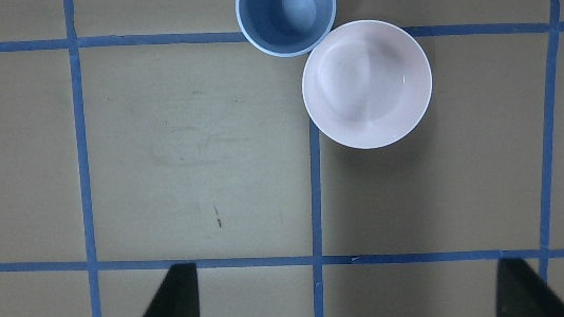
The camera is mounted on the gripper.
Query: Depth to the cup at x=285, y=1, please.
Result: Roughly 48.2 centimeters
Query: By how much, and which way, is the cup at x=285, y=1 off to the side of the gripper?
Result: Left: 3.5 centimeters
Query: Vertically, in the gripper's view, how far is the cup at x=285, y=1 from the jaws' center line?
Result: Up: 11.3 centimeters
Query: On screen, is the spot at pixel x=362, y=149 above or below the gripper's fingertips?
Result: Above
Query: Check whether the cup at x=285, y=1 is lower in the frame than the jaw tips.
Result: No
